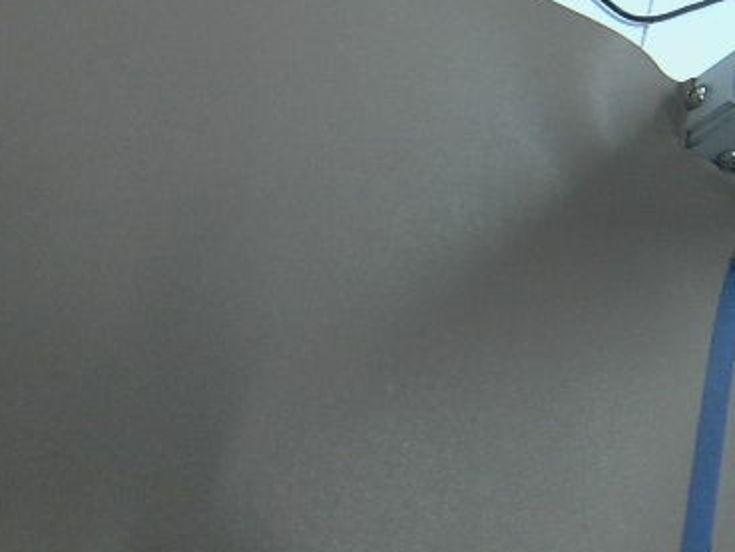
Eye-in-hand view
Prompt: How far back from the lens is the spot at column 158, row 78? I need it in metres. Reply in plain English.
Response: From the lens, the spot at column 158, row 78 is about 0.256 metres away.

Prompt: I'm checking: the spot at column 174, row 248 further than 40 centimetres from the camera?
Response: Nope

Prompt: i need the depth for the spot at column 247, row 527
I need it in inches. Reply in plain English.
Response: In this image, the depth of the spot at column 247, row 527 is roughly 8.7 inches.

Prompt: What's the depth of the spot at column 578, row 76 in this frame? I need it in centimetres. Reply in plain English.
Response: The spot at column 578, row 76 appears at a camera distance of 33.1 centimetres.

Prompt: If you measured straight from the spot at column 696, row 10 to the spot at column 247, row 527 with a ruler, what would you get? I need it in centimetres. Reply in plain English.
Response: Between the spot at column 696, row 10 and the spot at column 247, row 527, the distance is 45.7 centimetres.

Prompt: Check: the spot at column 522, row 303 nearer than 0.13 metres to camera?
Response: Nope

